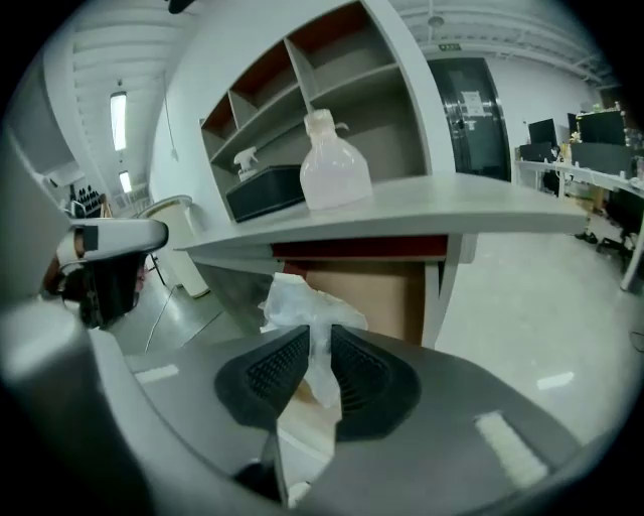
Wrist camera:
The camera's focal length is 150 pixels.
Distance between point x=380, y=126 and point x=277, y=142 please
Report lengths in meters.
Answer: 0.41 meters.
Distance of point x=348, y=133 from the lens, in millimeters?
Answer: 409 millimeters.
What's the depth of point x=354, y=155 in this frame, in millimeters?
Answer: 139 millimeters.
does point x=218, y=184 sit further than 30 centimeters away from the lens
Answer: Yep.
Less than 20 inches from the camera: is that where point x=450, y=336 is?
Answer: Yep.
